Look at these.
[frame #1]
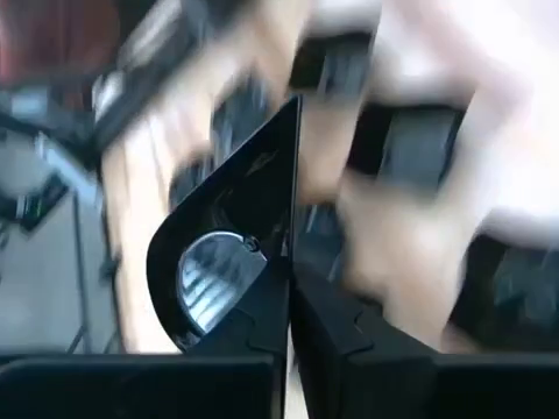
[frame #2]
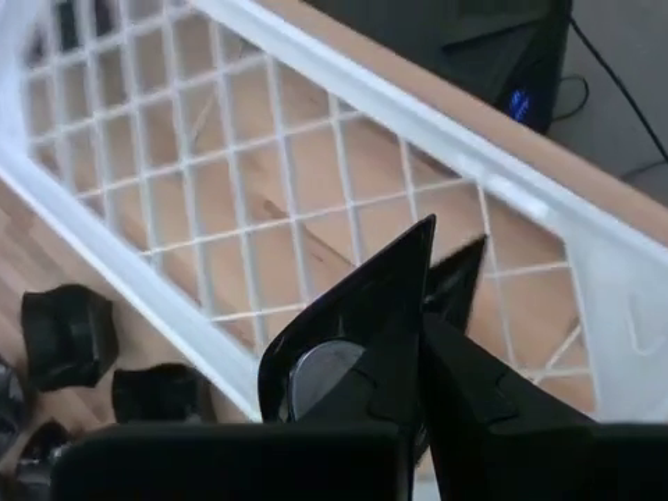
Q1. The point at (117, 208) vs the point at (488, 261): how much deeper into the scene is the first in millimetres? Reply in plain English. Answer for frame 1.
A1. The range offset of the point at (117, 208) beyond the point at (488, 261) is 316 mm.

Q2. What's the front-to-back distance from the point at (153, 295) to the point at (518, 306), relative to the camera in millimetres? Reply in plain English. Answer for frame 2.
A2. How much farther the point at (518, 306) is than the point at (153, 295) from the camera: 79 mm.

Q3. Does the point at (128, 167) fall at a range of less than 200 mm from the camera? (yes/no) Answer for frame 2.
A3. No

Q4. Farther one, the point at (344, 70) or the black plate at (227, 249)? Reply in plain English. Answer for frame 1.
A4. Between the point at (344, 70) and the black plate at (227, 249), the greater distance from the camera belongs to the point at (344, 70).

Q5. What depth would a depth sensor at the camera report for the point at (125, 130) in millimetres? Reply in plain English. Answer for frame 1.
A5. In camera coordinates, the point at (125, 130) has a depth of 657 mm.

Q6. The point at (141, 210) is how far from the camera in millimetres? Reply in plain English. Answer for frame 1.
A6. The point at (141, 210) has a depth from the camera of 569 mm.

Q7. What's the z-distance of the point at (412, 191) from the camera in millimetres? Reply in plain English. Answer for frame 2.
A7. The image puts the point at (412, 191) at a depth of 177 mm.

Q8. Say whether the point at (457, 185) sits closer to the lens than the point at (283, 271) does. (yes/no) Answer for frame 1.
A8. No

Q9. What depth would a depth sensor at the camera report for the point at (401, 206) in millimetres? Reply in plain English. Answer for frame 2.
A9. The distance from the camera to the point at (401, 206) is 183 mm.

